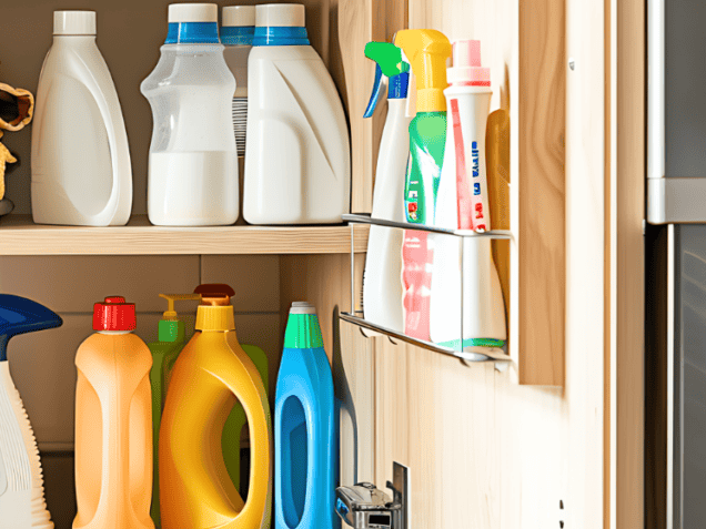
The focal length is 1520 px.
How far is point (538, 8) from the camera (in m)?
1.094
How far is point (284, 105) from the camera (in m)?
1.480
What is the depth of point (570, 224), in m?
1.086
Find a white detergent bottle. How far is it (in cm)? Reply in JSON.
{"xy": [466, 213], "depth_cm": 114.2}
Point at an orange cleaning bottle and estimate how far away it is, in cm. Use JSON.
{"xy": [112, 447], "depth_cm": 149.0}
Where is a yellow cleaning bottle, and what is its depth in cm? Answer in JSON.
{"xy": [199, 453], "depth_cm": 155.0}
